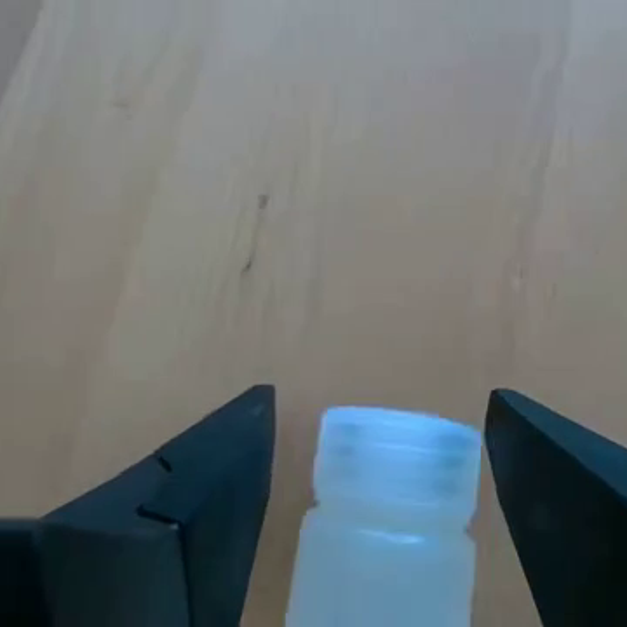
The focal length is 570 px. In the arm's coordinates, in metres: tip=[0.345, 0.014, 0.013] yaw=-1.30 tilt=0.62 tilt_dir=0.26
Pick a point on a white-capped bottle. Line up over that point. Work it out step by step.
White-capped bottle: at (394, 505)
Spot straight below the gripper: (384, 417)
Offset right in the picture ≈ 0.001 m
Offset up in the picture ≈ -0.016 m
Picture right, in the arm's axes = (cos(yaw), sin(yaw)) = (cos(-1.30), sin(-1.30)) = (0.267, -0.964)
Picture up, in the arm's axes = (-sin(yaw), cos(yaw)) = (0.964, 0.267)
Move = offset right × picture right + offset up × picture up = 0.001 × (0.267, -0.964) + (-0.016) × (0.964, 0.267) = (-0.015, -0.005) m
Goal = tip + move = (0.345, 0.014) + (-0.015, -0.005) = (0.330, 0.009) m
Distance to move = √((-0.015)² + (-0.005)²) = 0.016 m
Lined up before the move (within 0.02 m)? 0.016 < 0.02, so yes
